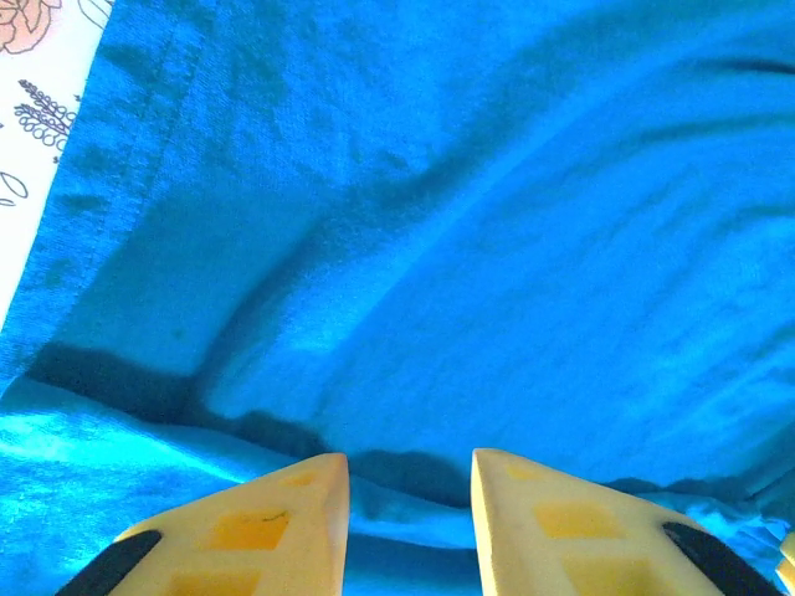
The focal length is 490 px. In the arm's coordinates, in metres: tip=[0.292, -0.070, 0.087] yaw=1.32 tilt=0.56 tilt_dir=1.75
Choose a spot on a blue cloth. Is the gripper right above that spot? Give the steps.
Blue cloth: pixel (404, 236)
Going straight down, the gripper lands at: (300, 365)
Error right in the picture ≈ 0.038 m
Error up in the picture ≈ 0.038 m
Picture right, in the arm's axes = (cos(yaw), sin(yaw)) = (cos(1.32), sin(1.32)) = (0.248, 0.969)
Picture up, in the arm's axes = (-sin(yaw), cos(yaw)) = (-0.969, 0.248)
Move = error right · picture right + error up · picture up = 0.038 · (0.248, 0.969) + 0.038 · (-0.969, 0.248) = (-0.027, 0.046) m
New position = tip + move = (0.292, -0.070) + (-0.027, 0.046) = (0.265, -0.024) m
Distance to move = √((-0.027)² + 0.046²) = 0.053 m
Lined up (within 0.02 m)? 0.053 ≥ 0.02, so no
